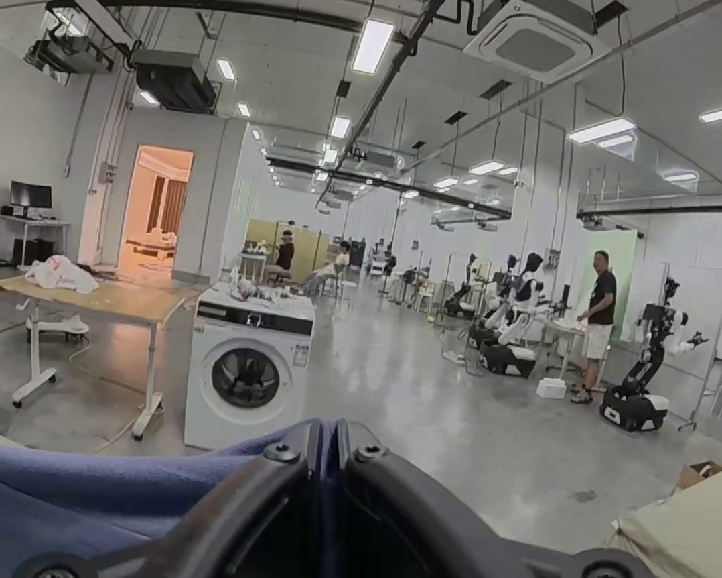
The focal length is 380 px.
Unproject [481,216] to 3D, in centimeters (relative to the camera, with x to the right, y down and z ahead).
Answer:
(274.2, -160.2, 828.0)

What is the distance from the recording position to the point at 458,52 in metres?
6.03

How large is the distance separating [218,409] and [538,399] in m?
3.31

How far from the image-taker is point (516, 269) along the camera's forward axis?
216.11 inches

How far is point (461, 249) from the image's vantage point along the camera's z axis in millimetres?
8264

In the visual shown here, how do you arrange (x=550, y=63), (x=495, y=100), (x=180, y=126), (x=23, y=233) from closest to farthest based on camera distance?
1. (x=550, y=63)
2. (x=23, y=233)
3. (x=180, y=126)
4. (x=495, y=100)

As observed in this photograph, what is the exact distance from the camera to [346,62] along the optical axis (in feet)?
24.12

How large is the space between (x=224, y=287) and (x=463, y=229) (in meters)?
7.15

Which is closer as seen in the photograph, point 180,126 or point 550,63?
point 550,63

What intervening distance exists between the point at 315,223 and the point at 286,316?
6501 millimetres

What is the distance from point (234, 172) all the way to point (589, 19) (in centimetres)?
566.9

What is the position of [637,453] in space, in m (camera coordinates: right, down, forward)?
(2.336, 1.418, 2.499)

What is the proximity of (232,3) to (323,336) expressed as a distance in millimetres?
4241

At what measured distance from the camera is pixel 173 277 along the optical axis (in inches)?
244.61

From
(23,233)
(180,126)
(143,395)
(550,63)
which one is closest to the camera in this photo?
(143,395)

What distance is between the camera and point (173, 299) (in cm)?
201.4

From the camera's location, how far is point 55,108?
4.38 m

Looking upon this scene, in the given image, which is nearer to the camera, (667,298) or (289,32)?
(667,298)

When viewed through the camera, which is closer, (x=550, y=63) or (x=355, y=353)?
(x=550, y=63)

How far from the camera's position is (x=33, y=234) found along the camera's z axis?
4388 mm

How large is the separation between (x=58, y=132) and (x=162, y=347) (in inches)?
186.01

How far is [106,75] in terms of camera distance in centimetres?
477.1

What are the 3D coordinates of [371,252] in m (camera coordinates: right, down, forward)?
(0.225, -0.780, 8.130)
